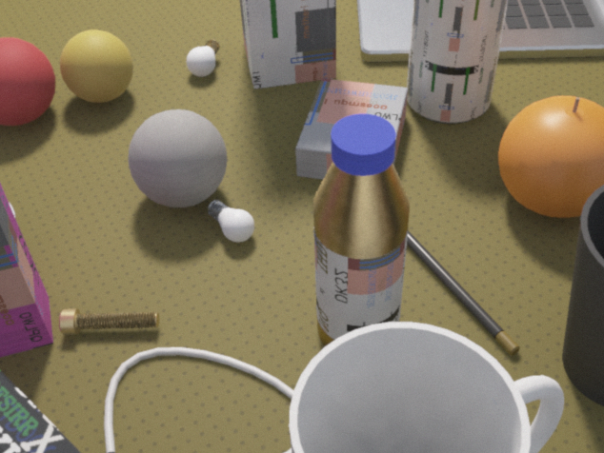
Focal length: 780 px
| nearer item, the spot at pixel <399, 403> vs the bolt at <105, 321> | spot at pixel <399, 403> |
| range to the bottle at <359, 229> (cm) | 37.6 |
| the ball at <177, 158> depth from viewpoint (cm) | 50.0 |
